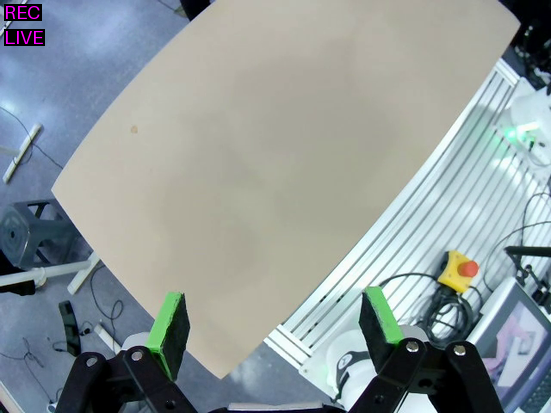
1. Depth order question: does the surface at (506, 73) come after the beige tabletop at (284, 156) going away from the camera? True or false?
true
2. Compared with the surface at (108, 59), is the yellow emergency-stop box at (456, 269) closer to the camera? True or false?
true
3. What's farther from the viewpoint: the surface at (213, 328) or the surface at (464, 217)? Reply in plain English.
The surface at (464, 217) is deeper.
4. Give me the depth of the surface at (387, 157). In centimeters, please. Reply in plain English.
Somewhere near 57.3 centimeters.
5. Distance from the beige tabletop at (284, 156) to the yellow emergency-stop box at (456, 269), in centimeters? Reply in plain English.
Approximately 46.3 centimeters.
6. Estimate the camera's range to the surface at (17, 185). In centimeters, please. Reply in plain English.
Depth: 161.7 centimeters.
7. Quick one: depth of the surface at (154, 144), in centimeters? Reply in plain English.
It's 61.0 centimeters away.
